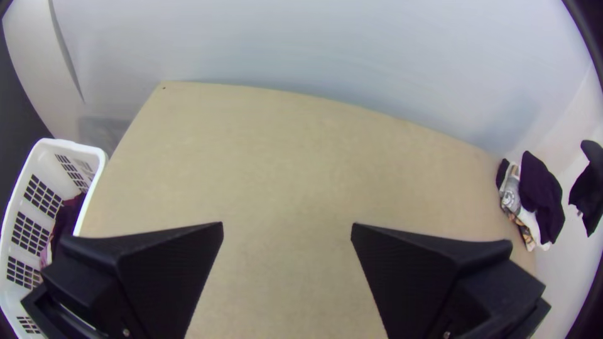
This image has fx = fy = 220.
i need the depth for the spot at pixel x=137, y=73 0.414 m
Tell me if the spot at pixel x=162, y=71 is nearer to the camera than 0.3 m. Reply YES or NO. NO
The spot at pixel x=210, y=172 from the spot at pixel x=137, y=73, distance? 0.374 m
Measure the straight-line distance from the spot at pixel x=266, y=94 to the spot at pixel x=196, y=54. 0.186 m
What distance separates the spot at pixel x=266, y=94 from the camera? 0.445 m
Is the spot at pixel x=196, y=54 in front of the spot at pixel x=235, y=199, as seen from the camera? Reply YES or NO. NO
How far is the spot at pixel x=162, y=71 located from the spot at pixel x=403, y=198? 0.594 m
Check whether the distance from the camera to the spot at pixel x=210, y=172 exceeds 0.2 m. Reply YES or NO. YES
